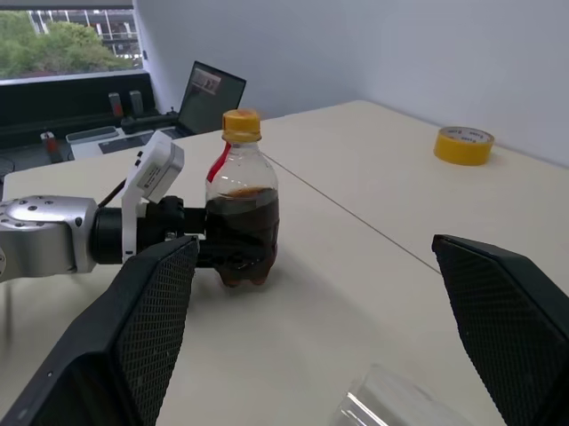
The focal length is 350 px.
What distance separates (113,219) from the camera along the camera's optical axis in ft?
0.894

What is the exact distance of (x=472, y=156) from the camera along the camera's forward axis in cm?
58.6

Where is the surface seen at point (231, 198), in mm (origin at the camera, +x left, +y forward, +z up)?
(39, 279, 11)

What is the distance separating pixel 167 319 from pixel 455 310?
73mm

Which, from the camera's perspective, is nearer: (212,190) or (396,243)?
(212,190)

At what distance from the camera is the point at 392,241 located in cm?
42.0

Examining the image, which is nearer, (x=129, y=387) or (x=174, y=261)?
(x=129, y=387)

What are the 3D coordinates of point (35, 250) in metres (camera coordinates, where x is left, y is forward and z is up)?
(0.177, 0.247, -0.028)

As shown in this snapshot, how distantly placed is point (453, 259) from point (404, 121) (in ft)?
2.552

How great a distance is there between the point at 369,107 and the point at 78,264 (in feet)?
2.536

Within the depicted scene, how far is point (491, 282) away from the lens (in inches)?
2.94

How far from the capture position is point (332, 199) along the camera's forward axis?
501 mm

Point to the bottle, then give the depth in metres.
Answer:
[242,213], 0.283 metres

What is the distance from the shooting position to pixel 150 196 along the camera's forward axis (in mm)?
256

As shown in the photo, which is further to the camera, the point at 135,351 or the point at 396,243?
the point at 396,243

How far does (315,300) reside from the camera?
33.9cm

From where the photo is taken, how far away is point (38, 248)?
0.812ft
